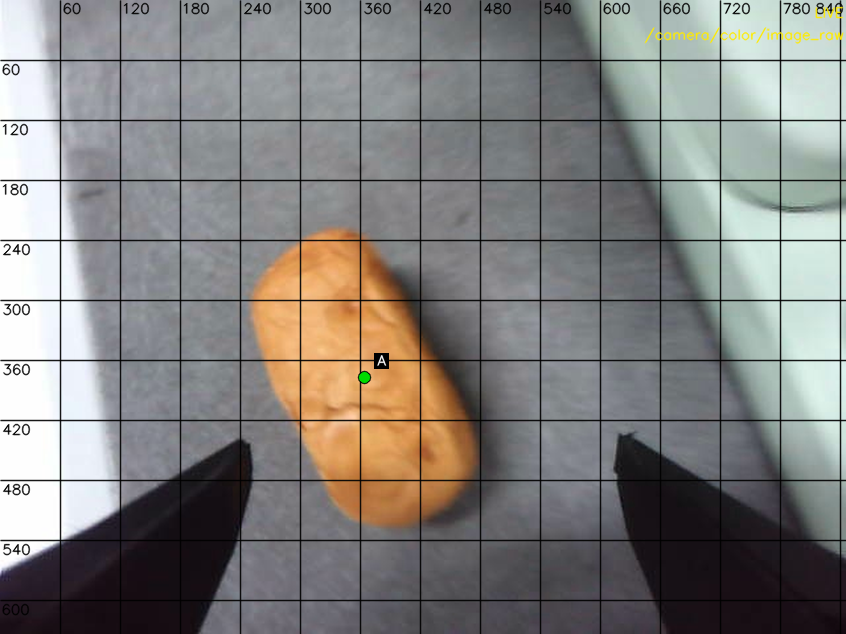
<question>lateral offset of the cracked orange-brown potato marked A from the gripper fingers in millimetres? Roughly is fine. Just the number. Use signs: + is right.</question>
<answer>-20</answer>
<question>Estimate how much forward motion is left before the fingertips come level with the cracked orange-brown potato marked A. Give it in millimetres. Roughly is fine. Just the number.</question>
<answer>45</answer>
